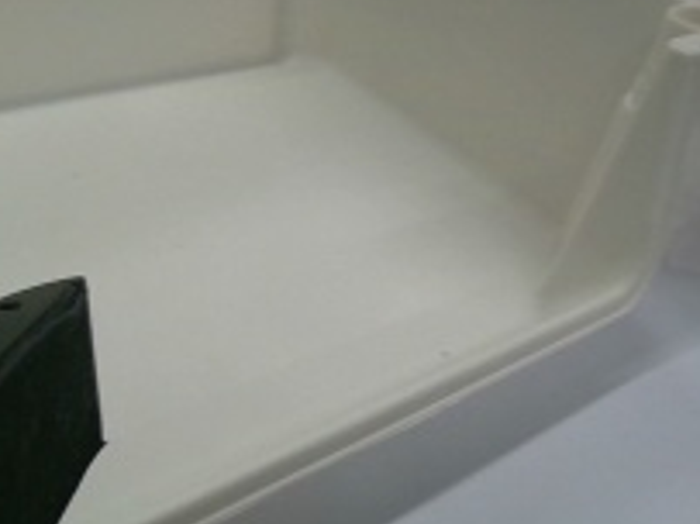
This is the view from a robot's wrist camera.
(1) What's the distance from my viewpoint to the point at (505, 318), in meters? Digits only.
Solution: 0.214
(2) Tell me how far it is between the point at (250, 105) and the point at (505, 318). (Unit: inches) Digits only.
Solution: 5.3
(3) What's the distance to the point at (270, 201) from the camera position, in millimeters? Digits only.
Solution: 244
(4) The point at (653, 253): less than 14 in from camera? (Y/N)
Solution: Y
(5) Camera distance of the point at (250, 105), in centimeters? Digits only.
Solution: 28.9
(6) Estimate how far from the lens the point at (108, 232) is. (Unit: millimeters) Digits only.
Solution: 223
